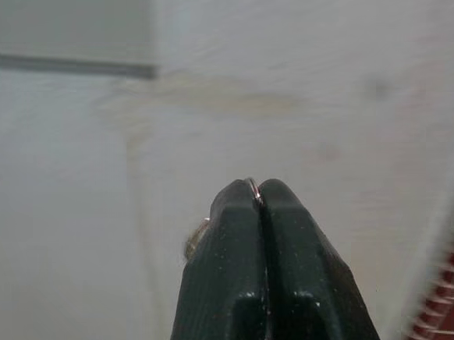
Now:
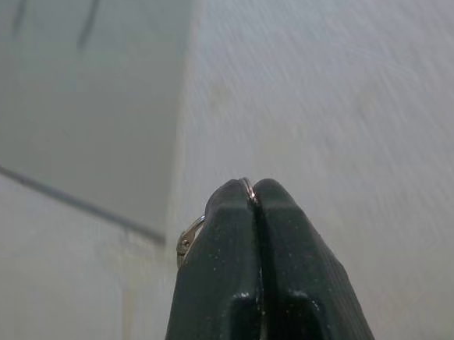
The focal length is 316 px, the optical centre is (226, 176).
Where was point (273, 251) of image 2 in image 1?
on the gripper
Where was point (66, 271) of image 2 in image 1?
[41, 152]
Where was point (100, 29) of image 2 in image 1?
out of view
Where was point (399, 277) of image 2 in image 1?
[292, 34]
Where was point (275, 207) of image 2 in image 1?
on the gripper
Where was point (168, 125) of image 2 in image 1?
out of view
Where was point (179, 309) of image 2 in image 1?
on the gripper
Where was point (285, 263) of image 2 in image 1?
on the gripper
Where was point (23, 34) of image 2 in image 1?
out of view
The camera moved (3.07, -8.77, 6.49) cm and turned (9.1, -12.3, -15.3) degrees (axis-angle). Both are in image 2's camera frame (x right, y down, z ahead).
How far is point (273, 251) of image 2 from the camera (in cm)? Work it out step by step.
Match in image 1: it moves with the camera, so can't triangulate
Estimated depth ≈ 6.5 cm
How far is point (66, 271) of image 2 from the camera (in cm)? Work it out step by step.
Match in image 1: (41, 152)
Lens distortion: small
Corrected for the turn = (41, 152) rotated by (-9.1, 12.3, 15.3) degrees = (129, 167)
Shift in y = 167 - 271 = -104 px
Pixels from centre = 167 - 176 = -9 px
Depth = (focal length · move down - pixels from centre · move ahead) / shift = (316 · (-8.77) - (-9) · 6.49) / (-104) = (-2771.32 - (-58.41)) / (-104) = -2712.91 / (-104) = 26.1 cm
